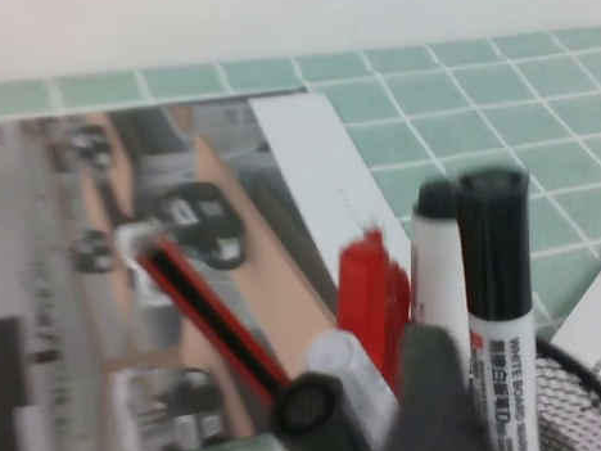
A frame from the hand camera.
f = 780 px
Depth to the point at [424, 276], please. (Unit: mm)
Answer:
184 mm
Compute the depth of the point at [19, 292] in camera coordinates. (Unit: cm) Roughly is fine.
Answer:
33 cm
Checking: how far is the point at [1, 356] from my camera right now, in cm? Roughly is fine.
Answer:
31 cm
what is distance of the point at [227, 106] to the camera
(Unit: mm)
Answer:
445 mm
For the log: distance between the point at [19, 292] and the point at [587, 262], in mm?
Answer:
269 mm
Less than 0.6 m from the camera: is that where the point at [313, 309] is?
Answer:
yes
